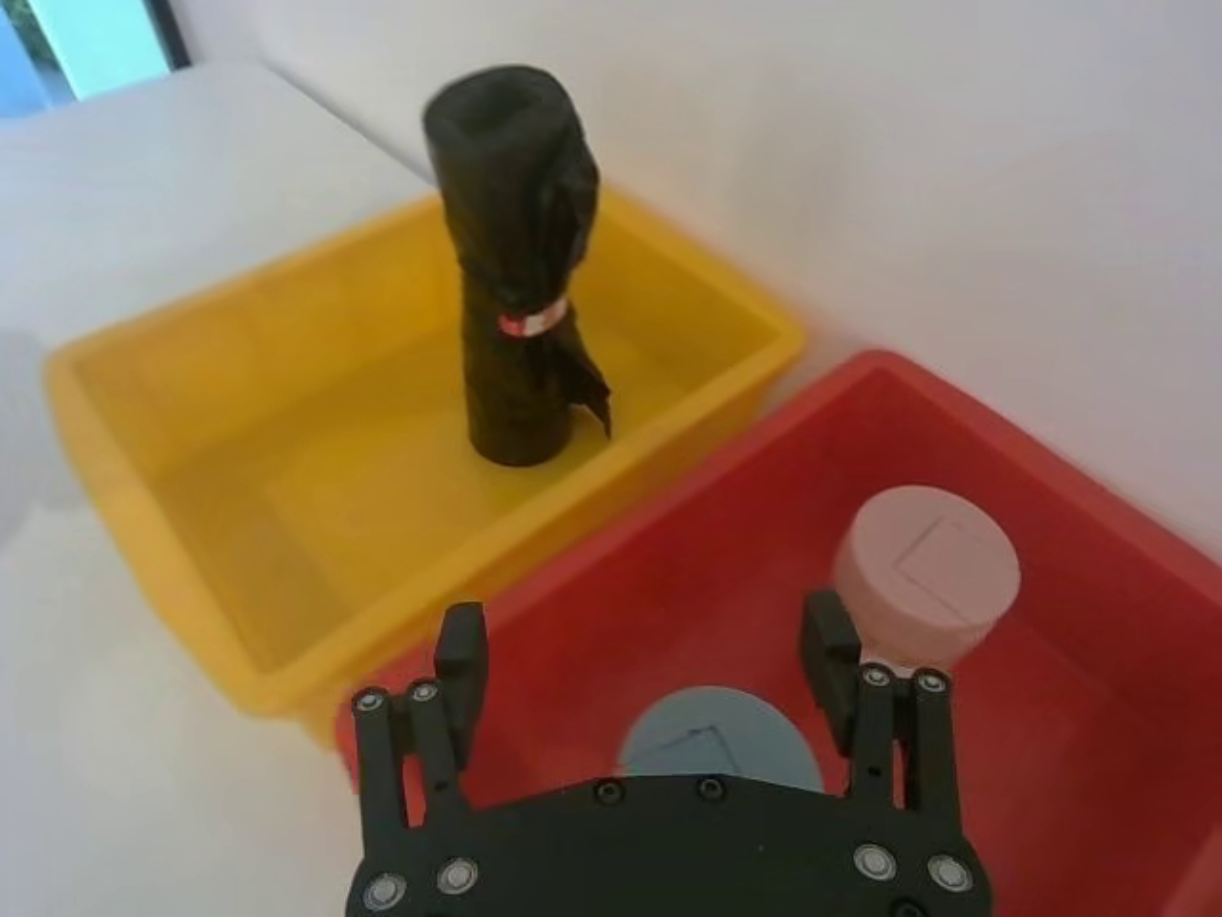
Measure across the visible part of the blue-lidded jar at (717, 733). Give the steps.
Real span ≈ 4.3 cm
Edges: (633, 727), (806, 741)
Span in pixels = √((806 - 633)² + (741 - 727)²) = 174 px
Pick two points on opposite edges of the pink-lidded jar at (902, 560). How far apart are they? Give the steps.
Real span ≈ 4.9 cm
Edges: (857, 515), (981, 639)
Span in pixels = √((981 - 857)² + (639 - 515)²) = 175 px
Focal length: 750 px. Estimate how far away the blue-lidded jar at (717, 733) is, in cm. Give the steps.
Distance from the camera = focal length · real span / span in pixels = 750 · 4.3 / 174 = 18.5 cm
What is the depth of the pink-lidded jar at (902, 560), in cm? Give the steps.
Distance from the camera = focal length · real span / span in pixels = 750 · 4.9 / 175 = 21.0 cm
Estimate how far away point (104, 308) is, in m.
0.40
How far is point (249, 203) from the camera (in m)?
0.46
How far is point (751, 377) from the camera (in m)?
0.28
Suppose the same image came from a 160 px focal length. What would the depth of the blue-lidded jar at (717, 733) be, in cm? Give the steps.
Distance from the camera = focal length · real span / span in pixels = 160 · 4.3 / 174 = 4.0 cm
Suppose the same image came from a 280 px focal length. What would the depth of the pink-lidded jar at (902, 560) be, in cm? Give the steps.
Distance from the camera = focal length · real span / span in pixels = 280 · 4.9 / 175 = 7.8 cm
